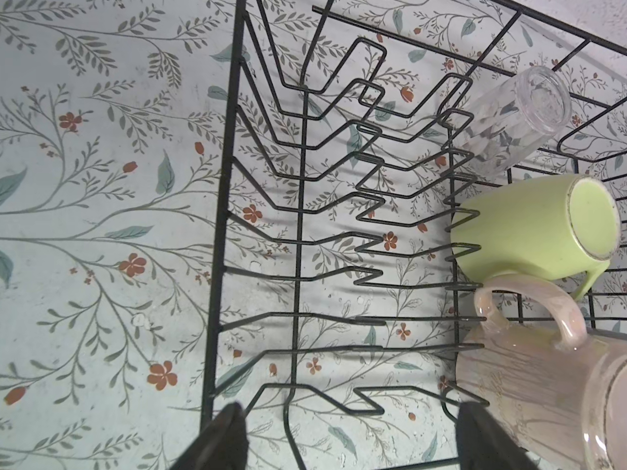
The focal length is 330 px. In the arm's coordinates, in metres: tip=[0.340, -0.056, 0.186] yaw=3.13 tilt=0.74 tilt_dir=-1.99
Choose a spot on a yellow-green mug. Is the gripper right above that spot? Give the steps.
Yellow-green mug: pixel (546, 226)
Spot straight below the gripper: (275, 351)
Error right in the image ≈ 0.167 m
Error up in the image ≈ 0.081 m
Image right, in the arm's axes = (cos(yaw), sin(yaw)) = (cos(3.13), sin(3.13)) = (-1.000, 0.012)
Image up, in the arm's axes = (-sin(yaw), cos(yaw)) = (-0.012, -1.000)
Move = error right * image right + error up * image up = 0.167 * (-1.000, 0.012) + 0.081 * (-0.012, -1.000) = (-0.168, -0.079) m
Target = tip + move = (0.340, -0.056) + (-0.168, -0.079) = (0.172, -0.135) m
Length of the move = sqrt((-0.168)^2 + (-0.079)^2) = 0.186 m
Lined up (within 0.02 m)? 0.186 >= 0.02, so no
